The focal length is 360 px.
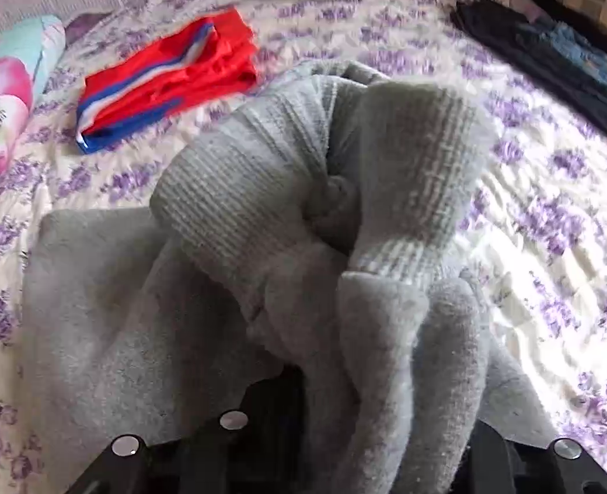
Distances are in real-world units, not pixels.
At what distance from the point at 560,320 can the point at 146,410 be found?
0.23m

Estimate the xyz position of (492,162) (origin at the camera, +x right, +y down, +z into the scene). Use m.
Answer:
(0.167, -0.078, 0.284)

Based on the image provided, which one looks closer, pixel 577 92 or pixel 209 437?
pixel 209 437

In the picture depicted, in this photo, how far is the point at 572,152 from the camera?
11.35 inches

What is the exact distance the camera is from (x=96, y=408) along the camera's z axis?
9.5 cm

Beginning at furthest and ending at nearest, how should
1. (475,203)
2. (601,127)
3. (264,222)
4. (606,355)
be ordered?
(601,127)
(475,203)
(606,355)
(264,222)

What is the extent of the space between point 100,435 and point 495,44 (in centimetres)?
62.3

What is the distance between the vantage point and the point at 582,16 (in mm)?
439

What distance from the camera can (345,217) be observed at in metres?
0.09

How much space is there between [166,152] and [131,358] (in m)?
0.26

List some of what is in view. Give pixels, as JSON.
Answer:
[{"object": "grey pants", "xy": [349, 244]}]

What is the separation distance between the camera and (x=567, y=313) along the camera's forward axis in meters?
0.19

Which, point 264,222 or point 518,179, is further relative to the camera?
point 518,179

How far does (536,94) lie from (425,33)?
213 mm

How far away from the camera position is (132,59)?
39.1cm

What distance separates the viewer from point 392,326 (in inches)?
2.36

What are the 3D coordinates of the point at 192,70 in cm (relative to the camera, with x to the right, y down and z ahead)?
(-12.5, -19.2, 34.8)

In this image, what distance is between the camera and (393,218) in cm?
6.8
